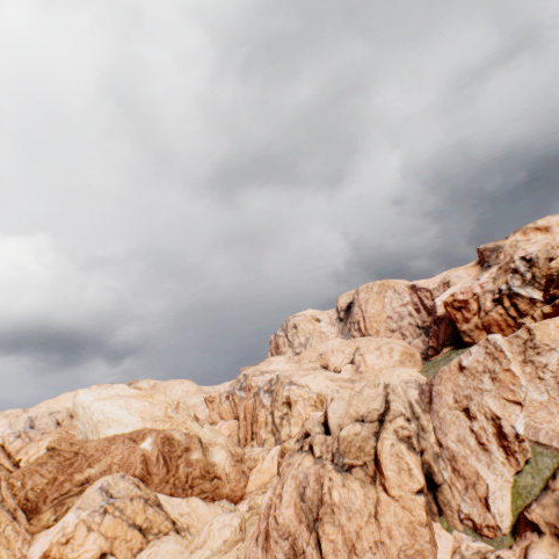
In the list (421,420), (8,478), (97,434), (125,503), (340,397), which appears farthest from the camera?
(97,434)

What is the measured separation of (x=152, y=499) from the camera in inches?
1478

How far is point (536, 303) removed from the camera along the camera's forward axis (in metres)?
59.2

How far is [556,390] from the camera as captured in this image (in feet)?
54.1

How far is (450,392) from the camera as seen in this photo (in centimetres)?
1870

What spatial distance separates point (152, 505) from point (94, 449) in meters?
10.1

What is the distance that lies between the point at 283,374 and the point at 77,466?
127 ft

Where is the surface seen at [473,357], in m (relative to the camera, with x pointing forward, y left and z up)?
(18.38, -10.22, -4.19)

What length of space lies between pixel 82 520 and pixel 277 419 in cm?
3658

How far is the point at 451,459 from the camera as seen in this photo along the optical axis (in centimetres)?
1707

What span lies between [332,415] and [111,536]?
23.9 m

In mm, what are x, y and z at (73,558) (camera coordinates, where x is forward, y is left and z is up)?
(29618, 16177, -22334)

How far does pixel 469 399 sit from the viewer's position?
57.8ft

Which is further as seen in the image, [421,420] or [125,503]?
[125,503]

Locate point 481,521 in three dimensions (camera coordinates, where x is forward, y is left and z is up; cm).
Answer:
(1453, -867, -1039)

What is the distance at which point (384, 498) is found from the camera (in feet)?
53.9

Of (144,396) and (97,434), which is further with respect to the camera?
(144,396)

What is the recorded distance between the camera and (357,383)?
7020cm

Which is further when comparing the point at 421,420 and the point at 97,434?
the point at 97,434

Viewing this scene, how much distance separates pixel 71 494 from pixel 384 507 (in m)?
34.1

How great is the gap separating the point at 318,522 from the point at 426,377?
55494 mm

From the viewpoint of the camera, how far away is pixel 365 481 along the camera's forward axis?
18181mm

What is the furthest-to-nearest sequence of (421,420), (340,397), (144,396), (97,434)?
(144,396) → (97,434) → (340,397) → (421,420)
